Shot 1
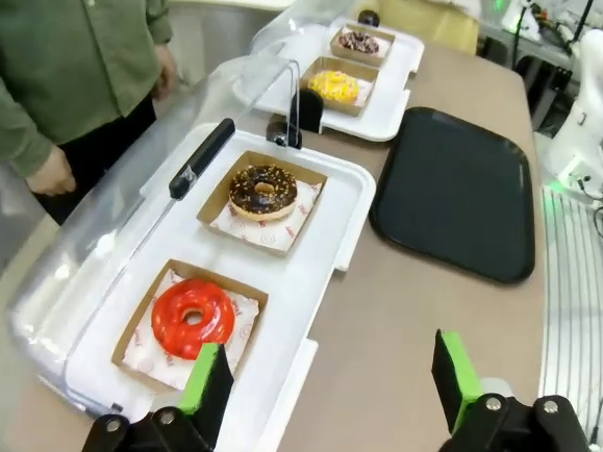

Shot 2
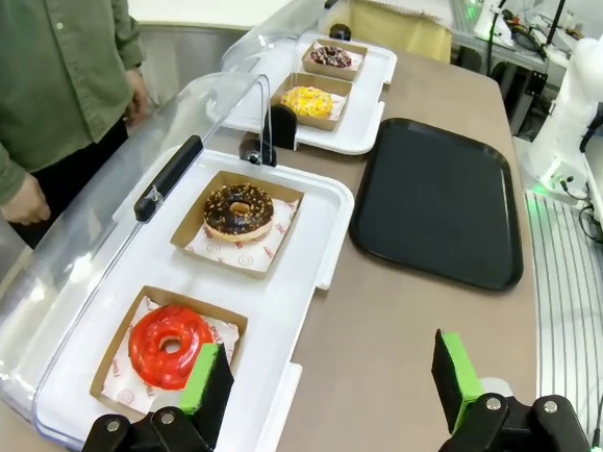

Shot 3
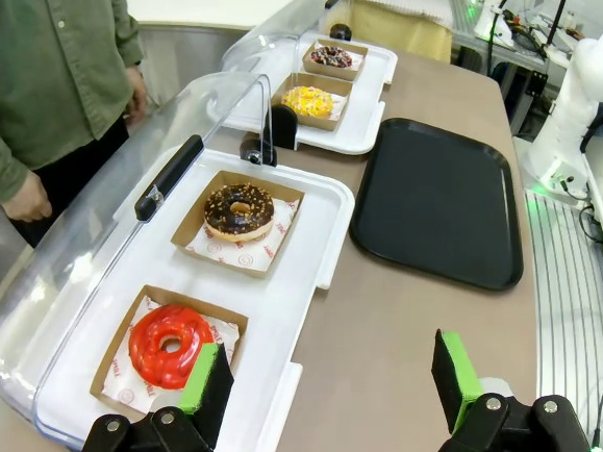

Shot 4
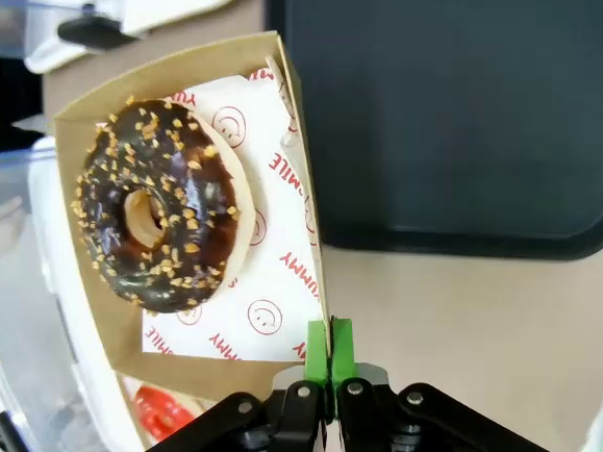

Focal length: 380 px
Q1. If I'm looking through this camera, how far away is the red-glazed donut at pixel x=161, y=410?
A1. 34.5cm.

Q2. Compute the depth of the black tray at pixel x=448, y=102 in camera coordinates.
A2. 22.9cm.

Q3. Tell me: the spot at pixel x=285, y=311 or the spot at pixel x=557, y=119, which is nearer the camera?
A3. The spot at pixel x=285, y=311.

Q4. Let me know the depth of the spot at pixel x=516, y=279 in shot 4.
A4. 23.9cm.

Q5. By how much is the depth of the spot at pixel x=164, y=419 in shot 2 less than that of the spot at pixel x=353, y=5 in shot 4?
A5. 14.2cm.

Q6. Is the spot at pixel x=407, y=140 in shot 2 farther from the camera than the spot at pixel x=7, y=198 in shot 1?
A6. No.

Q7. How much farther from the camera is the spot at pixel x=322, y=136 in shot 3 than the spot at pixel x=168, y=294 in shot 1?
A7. 24.2cm.

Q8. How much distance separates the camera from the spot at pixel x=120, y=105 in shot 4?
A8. 15.3cm.

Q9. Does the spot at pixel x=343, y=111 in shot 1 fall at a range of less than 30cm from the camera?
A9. No.

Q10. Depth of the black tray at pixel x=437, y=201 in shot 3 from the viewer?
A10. 57.4cm.

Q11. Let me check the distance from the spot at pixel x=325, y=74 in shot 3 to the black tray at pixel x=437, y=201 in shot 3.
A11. 40.1cm.

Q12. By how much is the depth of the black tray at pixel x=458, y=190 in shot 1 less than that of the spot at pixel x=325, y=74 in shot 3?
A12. 20.8cm.

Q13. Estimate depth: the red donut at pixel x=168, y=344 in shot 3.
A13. 36.5cm.

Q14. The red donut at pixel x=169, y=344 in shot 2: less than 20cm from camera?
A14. No.

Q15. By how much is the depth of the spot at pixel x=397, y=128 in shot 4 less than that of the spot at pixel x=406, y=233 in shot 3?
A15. 28.1cm.

